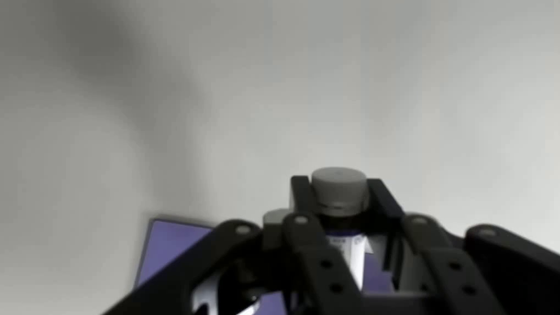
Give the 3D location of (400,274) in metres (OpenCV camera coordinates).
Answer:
(0.037, 0.036, 0.127)

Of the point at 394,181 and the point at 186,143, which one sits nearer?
the point at 186,143

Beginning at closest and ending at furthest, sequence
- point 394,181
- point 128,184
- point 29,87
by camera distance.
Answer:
point 29,87, point 128,184, point 394,181

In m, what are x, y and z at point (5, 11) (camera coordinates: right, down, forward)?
(-0.127, -0.068, 0.183)

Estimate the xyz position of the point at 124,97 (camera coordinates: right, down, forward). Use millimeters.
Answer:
(-81, -31, 207)

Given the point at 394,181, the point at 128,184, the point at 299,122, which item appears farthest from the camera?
the point at 394,181

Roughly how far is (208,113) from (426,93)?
0.145 m

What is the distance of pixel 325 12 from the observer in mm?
237

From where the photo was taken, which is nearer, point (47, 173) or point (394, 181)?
point (47, 173)

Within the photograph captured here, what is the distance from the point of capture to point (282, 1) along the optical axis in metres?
0.227

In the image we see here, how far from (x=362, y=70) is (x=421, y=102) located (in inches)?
1.95

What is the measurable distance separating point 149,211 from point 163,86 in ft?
0.228

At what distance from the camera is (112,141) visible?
209mm

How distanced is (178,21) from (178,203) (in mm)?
99

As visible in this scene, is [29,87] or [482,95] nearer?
[29,87]

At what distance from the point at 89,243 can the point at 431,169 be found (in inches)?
8.72

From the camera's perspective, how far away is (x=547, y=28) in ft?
0.969

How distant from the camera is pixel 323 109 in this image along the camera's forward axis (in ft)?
0.810

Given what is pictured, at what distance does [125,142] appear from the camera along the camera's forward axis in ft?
0.692

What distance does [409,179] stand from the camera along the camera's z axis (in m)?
0.278

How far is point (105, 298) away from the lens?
8.71 inches

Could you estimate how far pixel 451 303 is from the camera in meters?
0.086

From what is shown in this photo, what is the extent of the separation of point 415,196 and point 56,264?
0.741 feet
